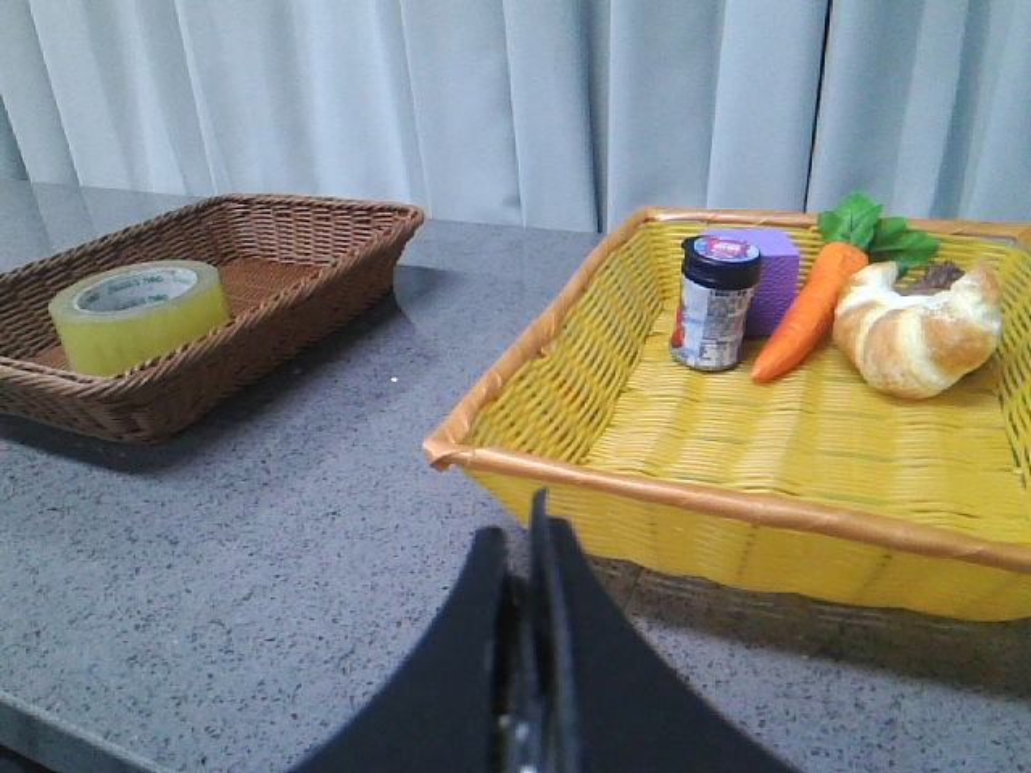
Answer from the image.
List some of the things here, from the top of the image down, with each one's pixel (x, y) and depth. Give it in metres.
- brown wicker basket: [293, 268]; 0.738 m
- purple box: [777, 287]; 0.538 m
- orange carrot: [809, 318]; 0.520 m
- yellow tape roll: [115, 321]; 0.506 m
- croissant: [914, 347]; 0.454 m
- yellow basket: [817, 482]; 0.411 m

